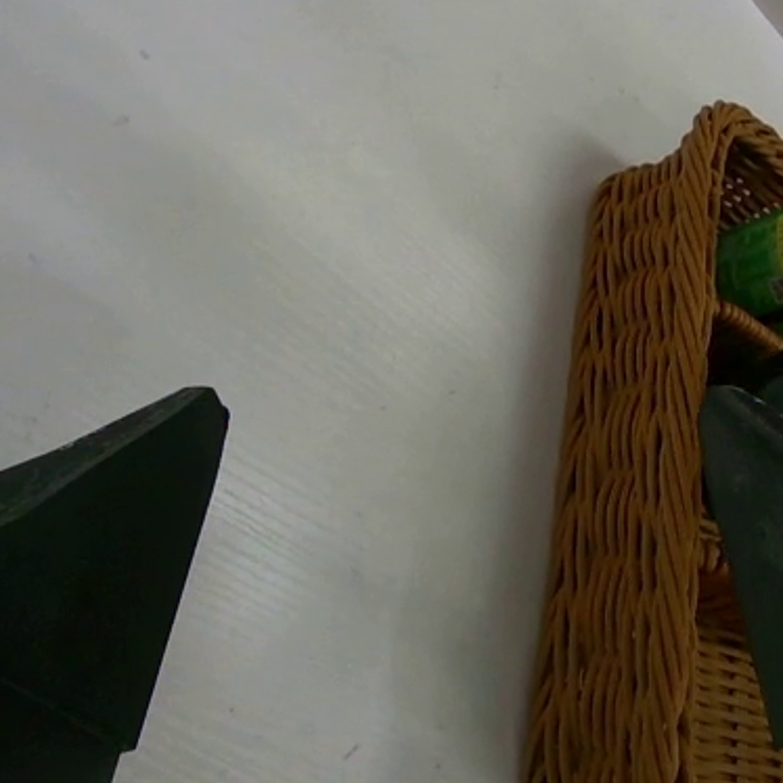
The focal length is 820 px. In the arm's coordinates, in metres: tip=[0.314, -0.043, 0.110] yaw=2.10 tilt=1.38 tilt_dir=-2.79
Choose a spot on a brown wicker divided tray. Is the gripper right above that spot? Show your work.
Brown wicker divided tray: at (650, 706)
Going straight down, the gripper lands at: (230, 493)
Offset right in the image ~ 0.098 m
Offset up in the image ~ -0.052 m
Image right, in the arm's axes = (cos(yaw), sin(yaw)) = (cos(2.10), sin(2.10)) = (-0.505, 0.863)
Image up, in the arm's axes = (-sin(yaw), cos(yaw)) = (-0.863, -0.505)
Move = offset right * image right + offset up * image up = 0.098 * (-0.505, 0.863) + (-0.052) * (-0.863, -0.505) = (-0.005, 0.111) m
New position = tip + move = (0.314, -0.043) + (-0.005, 0.111) = (0.309, 0.068) m
Length of the move = sqrt((-0.005)**2 + 0.111**2) = 0.111 m
Lined up (within 0.02 m)? 0.111 >= 0.02, so no
